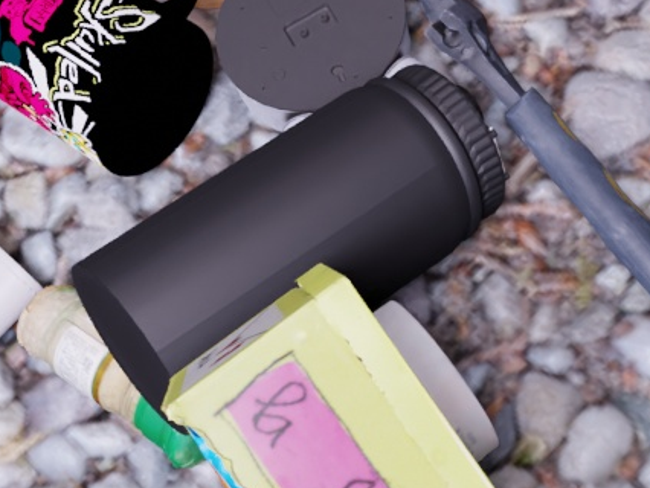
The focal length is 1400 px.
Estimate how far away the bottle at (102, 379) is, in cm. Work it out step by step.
Edge pixels: (37, 292), (178, 468)
Real span parallel to the image plane ≈ 10.6 cm
Span in the image = √((178 - 37)² + (468 - 292)²) = 226 px
Distance from the camera = focal length · real span / span in the image = 1400 · 10.6 / 226 = 65.7 cm
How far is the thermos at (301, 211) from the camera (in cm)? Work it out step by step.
Edge pixels: (111, 355), (484, 120)
Real span parallel to the image plane ≈ 19.4 cm
Span in the image = √((484 - 111)² + (355 - 120)²) = 441 px
Distance from the camera = focal length · real span / span in the image = 1400 · 19.4 / 441 = 61.6 cm
